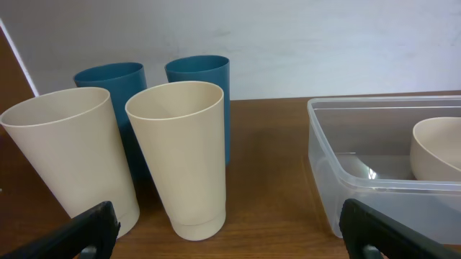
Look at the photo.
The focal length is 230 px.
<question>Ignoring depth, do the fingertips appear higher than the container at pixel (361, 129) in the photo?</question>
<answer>no</answer>
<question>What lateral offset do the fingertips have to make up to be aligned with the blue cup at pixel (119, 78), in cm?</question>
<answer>left 14 cm</answer>
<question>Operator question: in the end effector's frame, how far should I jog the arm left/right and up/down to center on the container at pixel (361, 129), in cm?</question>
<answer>right 21 cm, down 9 cm</answer>
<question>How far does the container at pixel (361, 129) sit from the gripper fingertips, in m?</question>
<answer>0.34 m</answer>
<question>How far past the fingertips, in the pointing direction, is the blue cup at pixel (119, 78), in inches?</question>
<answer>8 in</answer>
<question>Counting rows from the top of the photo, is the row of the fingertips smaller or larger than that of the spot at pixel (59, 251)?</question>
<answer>smaller</answer>
